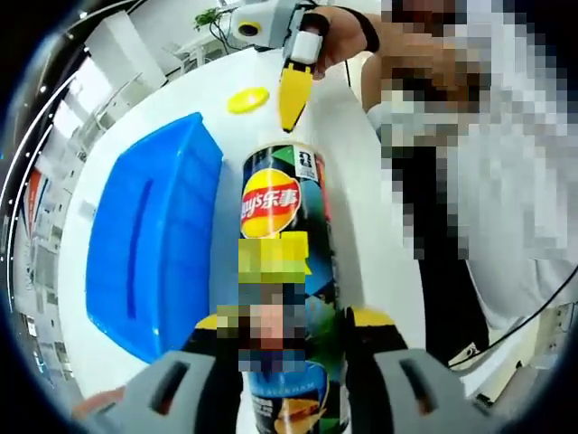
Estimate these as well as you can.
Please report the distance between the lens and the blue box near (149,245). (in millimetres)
about 193 millimetres

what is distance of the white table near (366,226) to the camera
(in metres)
about 0.161 metres

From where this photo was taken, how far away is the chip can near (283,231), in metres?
about 0.102 metres

